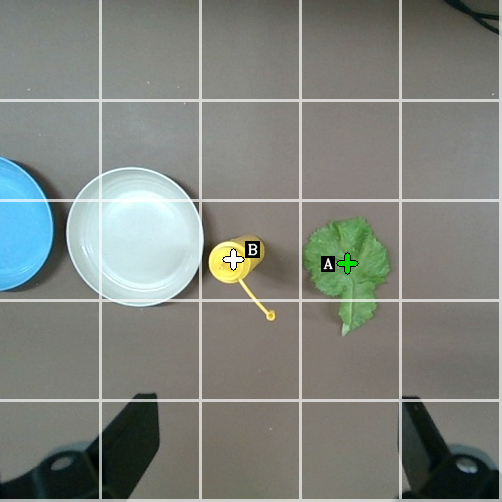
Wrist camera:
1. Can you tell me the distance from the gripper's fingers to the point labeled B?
30.2 cm.
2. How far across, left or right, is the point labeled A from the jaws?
Right by 6.9 cm.
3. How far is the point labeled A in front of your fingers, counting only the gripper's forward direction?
42.5 cm.
